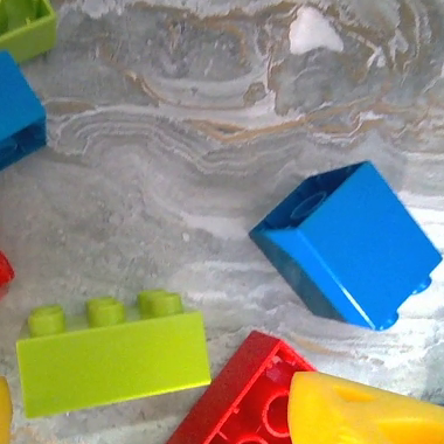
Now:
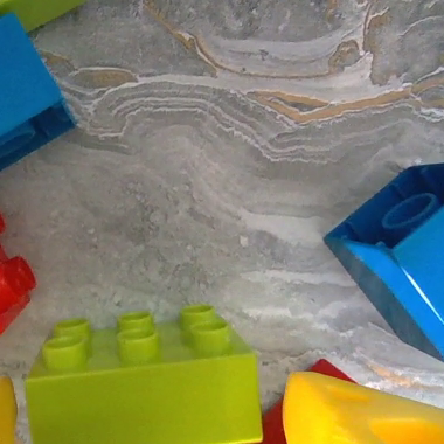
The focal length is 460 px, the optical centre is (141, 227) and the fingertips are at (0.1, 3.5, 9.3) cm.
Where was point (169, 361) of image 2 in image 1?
[133, 321]
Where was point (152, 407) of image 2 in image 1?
[124, 358]
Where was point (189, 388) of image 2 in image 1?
[150, 342]
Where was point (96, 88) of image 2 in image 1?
[62, 114]
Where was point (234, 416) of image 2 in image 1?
[186, 364]
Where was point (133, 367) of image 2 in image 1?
[105, 327]
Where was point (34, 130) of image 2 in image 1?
[16, 144]
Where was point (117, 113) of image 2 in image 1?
[80, 135]
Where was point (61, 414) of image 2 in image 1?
[49, 368]
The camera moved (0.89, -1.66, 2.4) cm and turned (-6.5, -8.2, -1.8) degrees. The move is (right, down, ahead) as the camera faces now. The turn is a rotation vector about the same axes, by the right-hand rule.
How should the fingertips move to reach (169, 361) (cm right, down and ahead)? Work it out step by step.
In image 1: (133, 321)
Lens distortion: small
Without the rotation = (133, 321) rotated by (6.5, 8.2, 1.8) degrees = (197, 269)
Shift in y = 269 - 361 = -92 px
Pixels from centre = 269 - 227 = 42 px
Depth = (focal length × move down - pixels from centre × move ahead) / shift = (460 × (-1.66) - 42 × 2.4) / (-92) = (-763.6 - 100.8) / (-92) = -864.4 / (-92) = 9.4 cm
Right of the camera = (x - centre x) × depth / focal length = (169 - 141) × 9.4 / 460 = 0.6 cm
Down from the camera = (y - centre y) × depth / focal length = (361 - 227) × 9.4 / 460 = 2.7 cm
From the fingertips = (right, down, depth) - fingertips = (0.6, 2.7, 9.4) - (0.1, 3.5, 9.3) = (0.5, -0.8, 0.1) cm
Would the fingertips close on that exact spot? yes
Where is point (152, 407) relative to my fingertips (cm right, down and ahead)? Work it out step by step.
In image 1: (124, 358)
Lens distortion: small
Without the rotation = (124, 358) rotated by (6.5, 8.2, 1.8) degrees = (186, 304)
Shift in y = 304 - 407 = -103 px
Pixels from centre = 304 - 227 = 77 px
Depth = (focal length × move down - pixels from centre × move ahead) / shift = (460 × (-1.66) - 77 × 2.4) / (-103) = (-763.6 - 184.8) / (-103) = -948.4 / (-103) = 9.2 cm
Right of the camera = (x - centre x) × depth / focal length = (152 - 141) × 9.2 / 460 = 0.2 cm
Down from the camera = (y - centre y) × depth / focal length = (407 - 227) × 9.2 / 460 = 3.6 cm
From the fingertips = (right, down, depth) - fingertips = (0.2, 3.6, 9.2) - (0.1, 3.5, 9.3) = (0.1, 0.1, -0.1) cm
Would the fingertips close on that exact spot? yes
